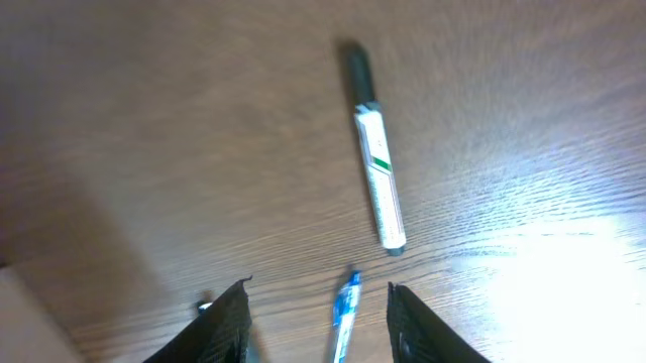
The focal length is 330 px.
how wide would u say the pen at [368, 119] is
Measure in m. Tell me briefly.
Just about 0.016 metres.

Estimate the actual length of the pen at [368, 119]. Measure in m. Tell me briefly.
Around 0.144 metres long.

